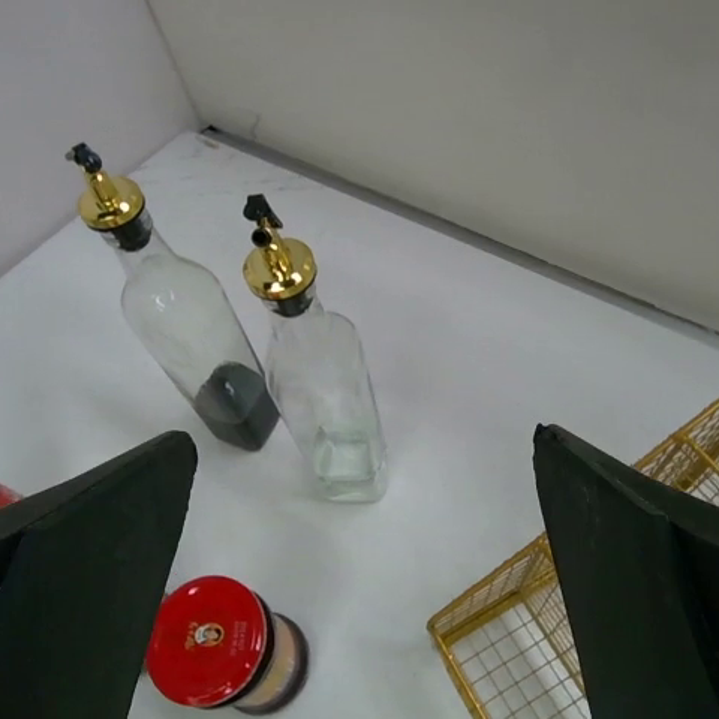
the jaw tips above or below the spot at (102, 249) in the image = below
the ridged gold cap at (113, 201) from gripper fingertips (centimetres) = 24.1
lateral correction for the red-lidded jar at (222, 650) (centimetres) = 8.1 to the left
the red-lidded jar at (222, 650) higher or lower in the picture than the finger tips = lower
